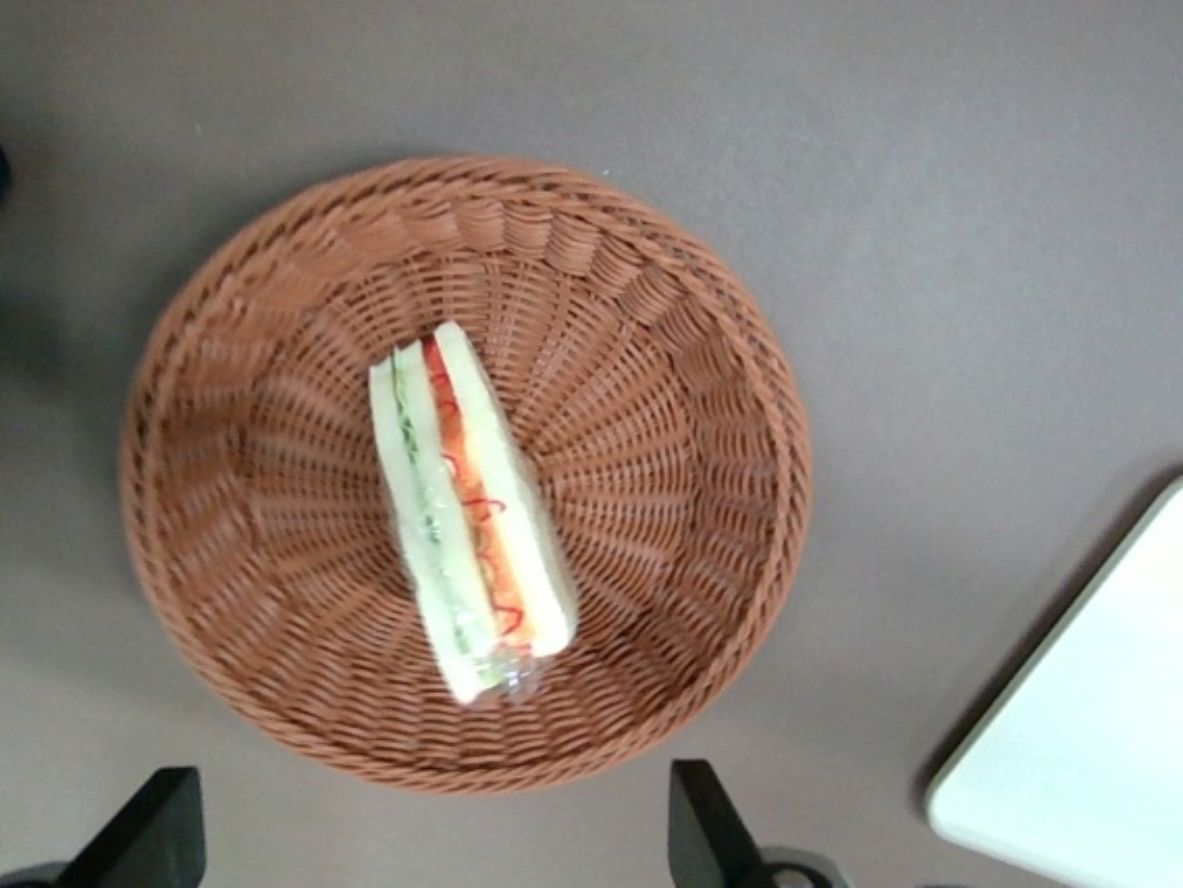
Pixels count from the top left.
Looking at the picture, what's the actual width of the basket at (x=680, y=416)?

28.6 cm, roughly.

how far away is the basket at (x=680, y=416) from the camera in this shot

37.8 cm.

